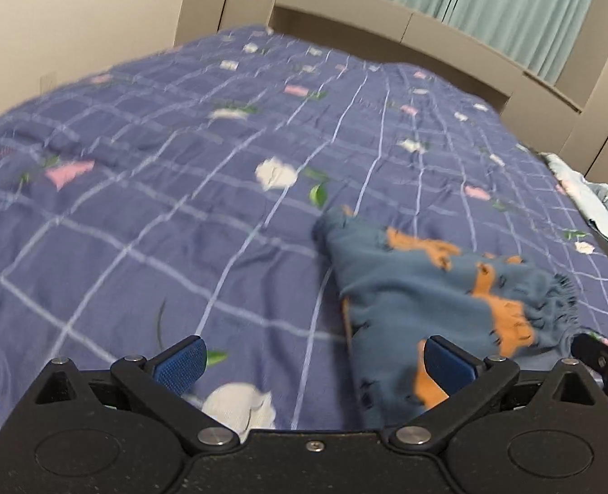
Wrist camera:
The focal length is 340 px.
How much distance separates the camera from the pants located at 437,288 (millimetres)? Format: JSON
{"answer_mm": 188}
How much distance separates the camera from pixel 96,278 (millimetres)? Format: JSON
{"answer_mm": 176}
How much distance separates the camera from pixel 236,325 (millimetres)? Format: JSON
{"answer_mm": 188}
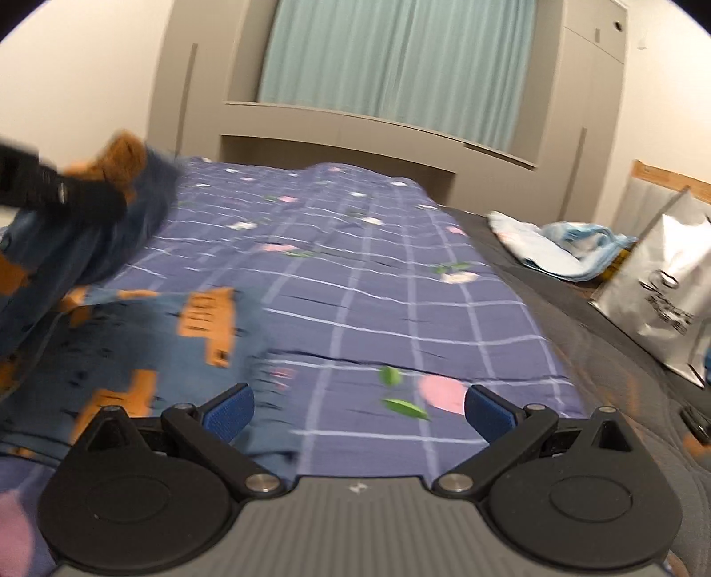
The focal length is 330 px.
How much distance separates the camera from the bedspread located at 400,275 (millimetres)? Format: JSON
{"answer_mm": 413}
How much distance separates the camera from the pants located at 147,337 (millimetres)? Format: JSON
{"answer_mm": 197}
How much distance separates the camera from pixel 109,385 (millimetres)? Format: JSON
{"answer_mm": 151}
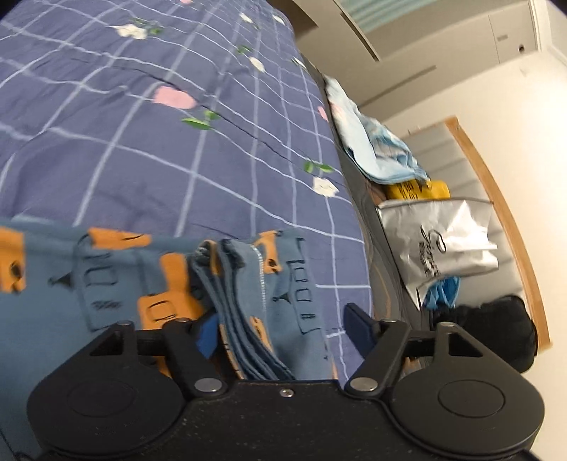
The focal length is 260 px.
How much distance separates the camera from pixel 74,245 (millimetres)? Format: JSON
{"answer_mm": 102}
How much distance separates the camera from the dark grey mattress strip located at 376,248 (millimetres)? Format: JSON
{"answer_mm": 617}
How much distance separates the camera from the purple checked bedspread located at 177,141 (millimetres)? Format: JSON
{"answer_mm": 188}
